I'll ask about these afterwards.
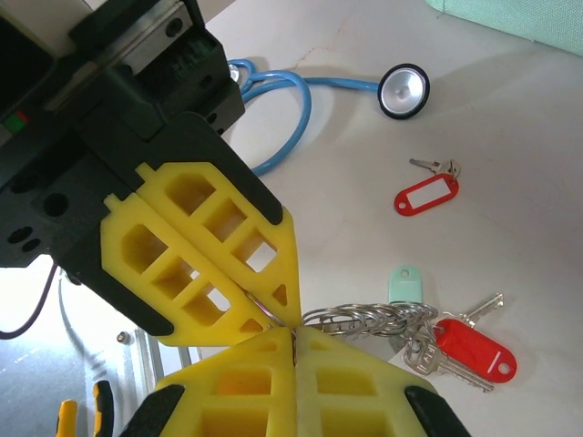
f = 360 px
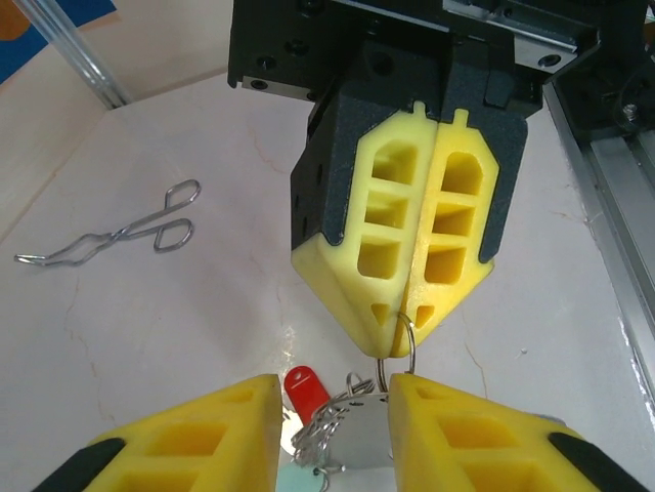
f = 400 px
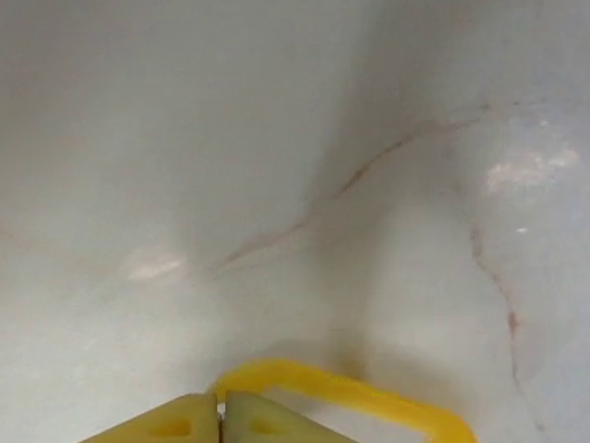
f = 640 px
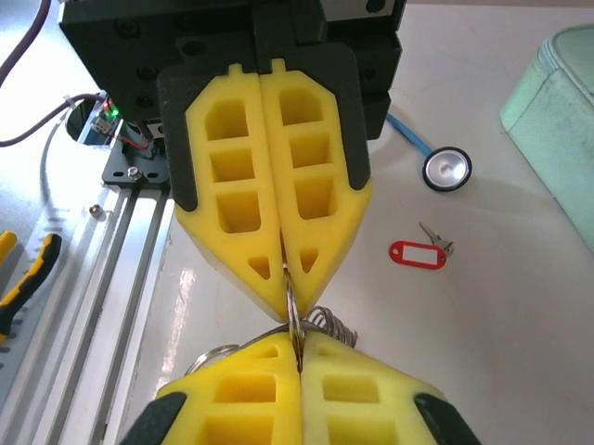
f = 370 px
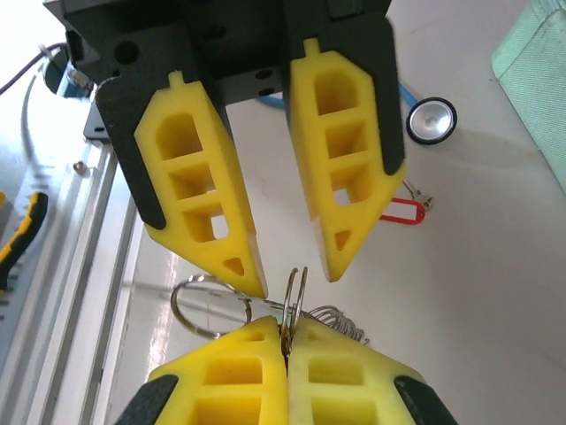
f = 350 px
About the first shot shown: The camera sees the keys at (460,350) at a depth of 8.7 inches.
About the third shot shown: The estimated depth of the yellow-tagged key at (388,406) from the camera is 4.4 inches.
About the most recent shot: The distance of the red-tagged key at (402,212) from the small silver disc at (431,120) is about 3.8 inches.
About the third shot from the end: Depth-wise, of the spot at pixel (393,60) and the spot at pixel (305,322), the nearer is the spot at pixel (393,60).
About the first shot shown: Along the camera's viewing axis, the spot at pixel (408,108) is 12.0 inches out.
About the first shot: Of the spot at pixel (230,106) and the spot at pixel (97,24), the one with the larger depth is the spot at pixel (230,106).
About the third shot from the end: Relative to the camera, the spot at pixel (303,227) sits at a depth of 3.8 inches.
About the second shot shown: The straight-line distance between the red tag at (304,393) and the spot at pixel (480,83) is 8.4 inches.
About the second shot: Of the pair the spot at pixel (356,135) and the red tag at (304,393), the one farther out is the red tag at (304,393).
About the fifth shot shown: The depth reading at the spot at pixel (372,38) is 3.4 inches.
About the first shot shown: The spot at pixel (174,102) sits 4.7 inches from the camera.
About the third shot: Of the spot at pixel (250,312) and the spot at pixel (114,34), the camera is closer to the spot at pixel (114,34).
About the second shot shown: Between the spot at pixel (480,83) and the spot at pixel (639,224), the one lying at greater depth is the spot at pixel (639,224).
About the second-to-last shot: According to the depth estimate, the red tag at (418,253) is 12.7 inches from the camera.
